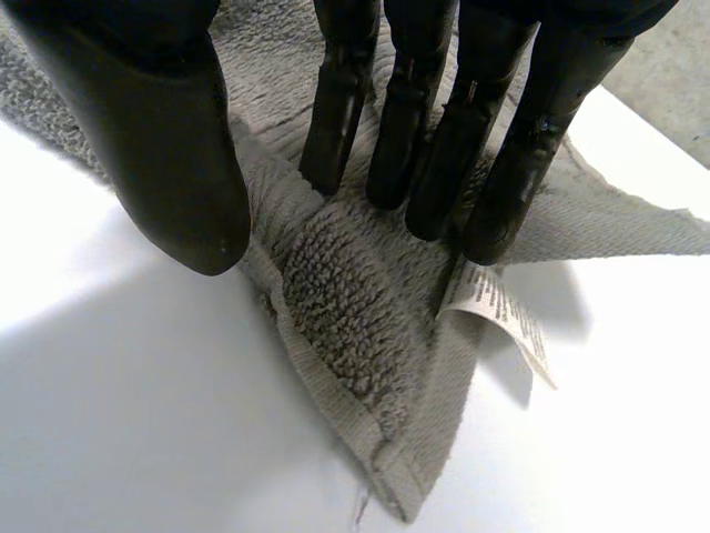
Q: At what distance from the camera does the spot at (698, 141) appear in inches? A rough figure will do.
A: about 21 inches
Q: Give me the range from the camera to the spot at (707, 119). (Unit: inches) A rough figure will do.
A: about 20 inches
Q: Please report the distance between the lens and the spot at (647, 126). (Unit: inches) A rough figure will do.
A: about 21 inches
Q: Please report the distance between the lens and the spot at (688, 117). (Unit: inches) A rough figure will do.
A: about 21 inches
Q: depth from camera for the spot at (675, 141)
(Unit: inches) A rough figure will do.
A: about 21 inches
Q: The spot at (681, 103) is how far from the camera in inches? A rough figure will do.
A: about 21 inches
